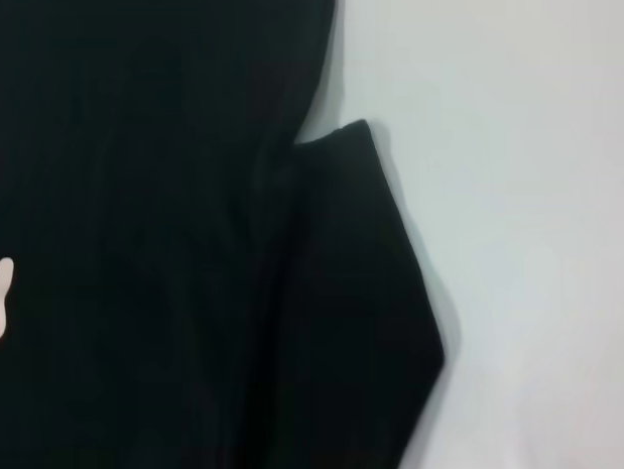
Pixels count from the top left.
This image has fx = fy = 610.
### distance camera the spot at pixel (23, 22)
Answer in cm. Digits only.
40.1

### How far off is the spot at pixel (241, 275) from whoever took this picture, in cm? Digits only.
28.3

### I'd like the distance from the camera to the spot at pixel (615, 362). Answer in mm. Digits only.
217

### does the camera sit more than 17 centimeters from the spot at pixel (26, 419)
Yes.

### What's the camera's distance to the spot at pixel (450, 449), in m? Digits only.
0.229

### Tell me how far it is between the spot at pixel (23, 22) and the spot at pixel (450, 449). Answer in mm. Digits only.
366

